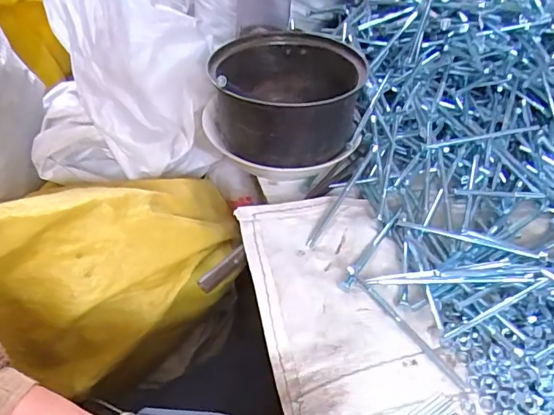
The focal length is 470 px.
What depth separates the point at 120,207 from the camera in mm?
477

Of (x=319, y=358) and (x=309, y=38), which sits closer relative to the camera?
(x=319, y=358)

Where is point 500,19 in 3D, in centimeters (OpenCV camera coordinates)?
(25.3, -21.4, 53.0)

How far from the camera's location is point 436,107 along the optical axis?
0.578m

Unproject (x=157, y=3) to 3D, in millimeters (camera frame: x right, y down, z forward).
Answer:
(-142, -243, 556)

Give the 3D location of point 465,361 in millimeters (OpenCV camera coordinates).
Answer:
(170, 139, 422)

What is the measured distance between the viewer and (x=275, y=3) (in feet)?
1.895

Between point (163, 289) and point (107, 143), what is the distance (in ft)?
0.641

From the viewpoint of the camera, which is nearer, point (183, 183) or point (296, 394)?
point (296, 394)

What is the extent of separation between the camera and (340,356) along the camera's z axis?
40.6cm

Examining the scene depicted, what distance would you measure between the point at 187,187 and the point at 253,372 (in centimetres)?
27.0

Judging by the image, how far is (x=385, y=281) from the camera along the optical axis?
457 millimetres

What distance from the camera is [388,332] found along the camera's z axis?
16.81 inches

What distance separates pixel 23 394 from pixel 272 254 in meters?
0.253

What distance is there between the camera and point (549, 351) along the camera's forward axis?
16.30 inches

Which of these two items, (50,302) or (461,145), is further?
(461,145)

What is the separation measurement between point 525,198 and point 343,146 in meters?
0.213

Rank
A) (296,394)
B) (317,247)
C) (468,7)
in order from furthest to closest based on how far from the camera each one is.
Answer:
(468,7) > (317,247) > (296,394)

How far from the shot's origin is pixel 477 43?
54.7cm

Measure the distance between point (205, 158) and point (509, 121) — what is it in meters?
0.398

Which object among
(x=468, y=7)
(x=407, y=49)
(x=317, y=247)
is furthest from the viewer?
(x=407, y=49)

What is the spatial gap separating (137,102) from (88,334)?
285 millimetres

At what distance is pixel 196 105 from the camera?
0.593 m
